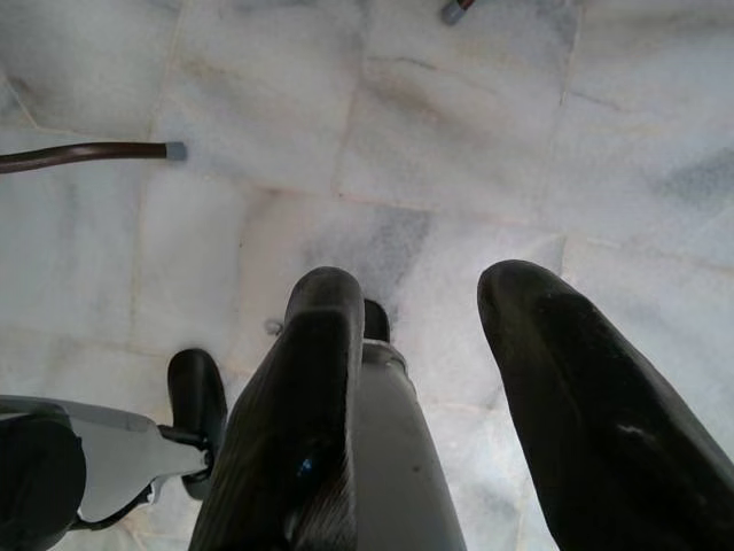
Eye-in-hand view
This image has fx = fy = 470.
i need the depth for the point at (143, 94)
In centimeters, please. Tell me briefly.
The distance from the camera to the point at (143, 94) is 63.3 cm.
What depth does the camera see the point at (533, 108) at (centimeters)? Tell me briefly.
The point at (533, 108) appears at a camera distance of 61.4 cm.
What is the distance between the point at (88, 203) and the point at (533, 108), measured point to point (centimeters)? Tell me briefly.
Between the point at (88, 203) and the point at (533, 108), the distance is 61.7 cm.
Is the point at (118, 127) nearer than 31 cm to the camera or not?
no
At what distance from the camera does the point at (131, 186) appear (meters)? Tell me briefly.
Relative to the camera, the point at (131, 186) sits at a depth of 0.631 m.
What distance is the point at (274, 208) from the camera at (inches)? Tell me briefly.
The range from the camera to the point at (274, 208) is 24.5 in.
